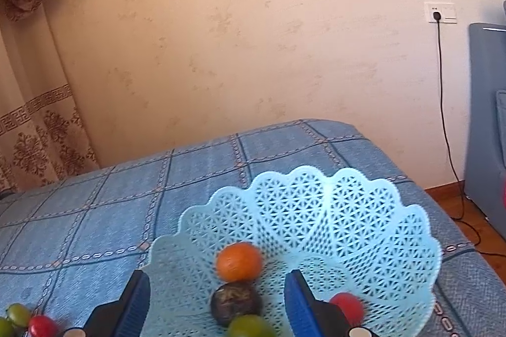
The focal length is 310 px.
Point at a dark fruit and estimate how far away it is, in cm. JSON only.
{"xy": [232, 300], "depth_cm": 21.5}
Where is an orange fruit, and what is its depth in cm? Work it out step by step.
Pixel: (238, 261)
Opposite edges: (215, 263), (262, 260)
Size in pixels = √((262 − 215)² + (263 − 260)²) = 47 px
Actual size ≈ 3.8 cm
Depth = focal length × actual size ÷ size in pixels = 310 × 3.8 ÷ 47 = 25.1 cm
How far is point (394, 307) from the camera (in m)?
0.165
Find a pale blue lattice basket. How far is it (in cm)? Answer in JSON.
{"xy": [346, 228], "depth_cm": 24.8}
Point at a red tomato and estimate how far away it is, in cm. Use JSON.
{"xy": [351, 306], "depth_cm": 17.8}
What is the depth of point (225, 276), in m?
0.239
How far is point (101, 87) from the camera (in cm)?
107.6
